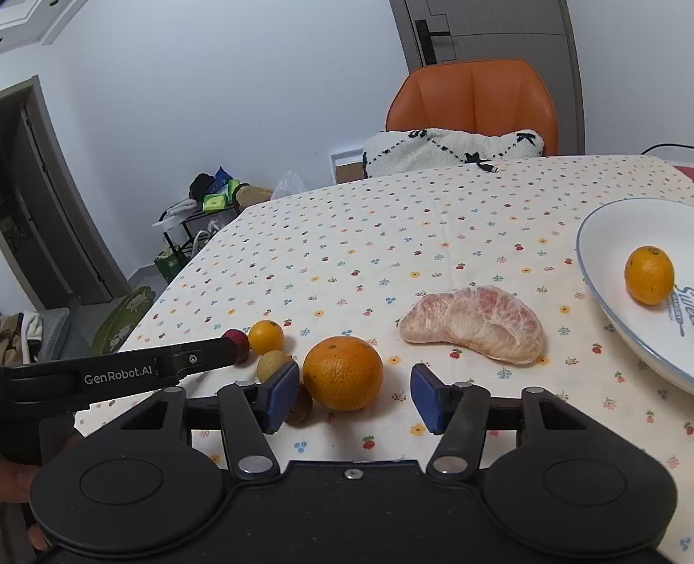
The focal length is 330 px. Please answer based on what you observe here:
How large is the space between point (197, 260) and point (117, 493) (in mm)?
415

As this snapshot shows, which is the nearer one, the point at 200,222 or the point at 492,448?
the point at 492,448

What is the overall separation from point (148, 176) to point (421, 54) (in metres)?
1.856

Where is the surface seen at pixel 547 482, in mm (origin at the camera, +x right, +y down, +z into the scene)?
(36, 36, 44)

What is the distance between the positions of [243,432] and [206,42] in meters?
2.011

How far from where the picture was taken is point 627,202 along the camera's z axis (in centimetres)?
19.3

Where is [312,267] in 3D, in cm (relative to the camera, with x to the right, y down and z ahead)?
(-3.2, -1.4, 31.4)

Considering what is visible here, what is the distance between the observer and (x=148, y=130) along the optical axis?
1.709 m

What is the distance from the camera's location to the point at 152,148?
1781 millimetres

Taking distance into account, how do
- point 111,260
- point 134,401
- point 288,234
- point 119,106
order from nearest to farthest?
point 134,401 → point 288,234 → point 119,106 → point 111,260

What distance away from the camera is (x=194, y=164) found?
1.814 metres

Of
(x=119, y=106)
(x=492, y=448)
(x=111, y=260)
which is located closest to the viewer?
(x=492, y=448)

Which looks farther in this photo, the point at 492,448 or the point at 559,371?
the point at 559,371

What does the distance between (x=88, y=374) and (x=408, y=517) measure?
5.44 inches

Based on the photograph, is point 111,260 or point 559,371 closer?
point 559,371

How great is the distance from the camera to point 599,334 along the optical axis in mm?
158

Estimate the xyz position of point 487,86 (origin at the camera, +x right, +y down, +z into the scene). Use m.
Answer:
(0.374, -0.528, 0.723)

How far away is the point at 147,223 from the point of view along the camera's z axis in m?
2.144

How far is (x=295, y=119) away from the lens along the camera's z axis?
158.6cm

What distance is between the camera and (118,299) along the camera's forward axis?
232.9 centimetres

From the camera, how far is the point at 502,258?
0.245 metres

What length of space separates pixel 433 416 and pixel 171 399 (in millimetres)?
79

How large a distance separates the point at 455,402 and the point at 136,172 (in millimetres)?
2490
